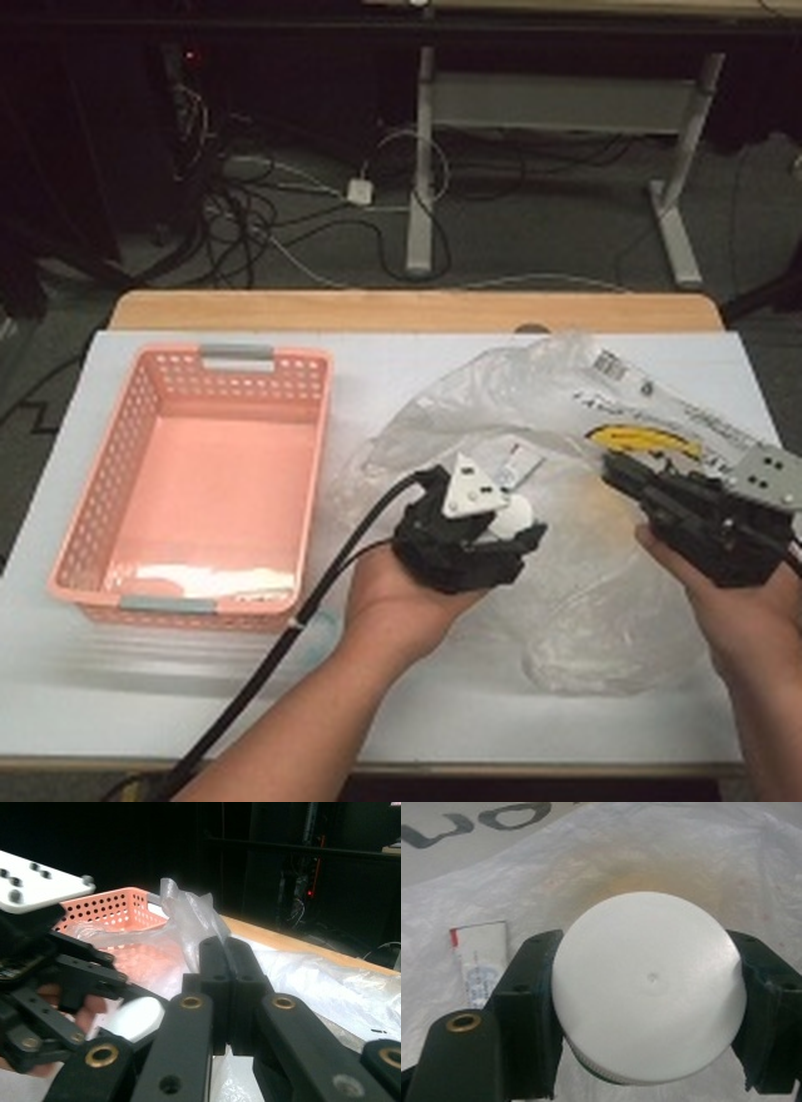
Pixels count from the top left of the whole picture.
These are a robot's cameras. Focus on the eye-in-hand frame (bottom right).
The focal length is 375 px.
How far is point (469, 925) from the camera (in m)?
0.23
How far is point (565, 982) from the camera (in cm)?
7.1
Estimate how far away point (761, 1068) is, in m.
0.07
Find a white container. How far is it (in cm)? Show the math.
Position in the image: (646, 980)
Endpoints: (553, 1002), (740, 973)
Size in the image = √((740 − 553)² + (1002 − 973)²) = 189 px
True size ≈ 3.7 cm
Depth = focal length × true size ÷ size in the image = 375 × 3.7 ÷ 189 = 7.3 cm
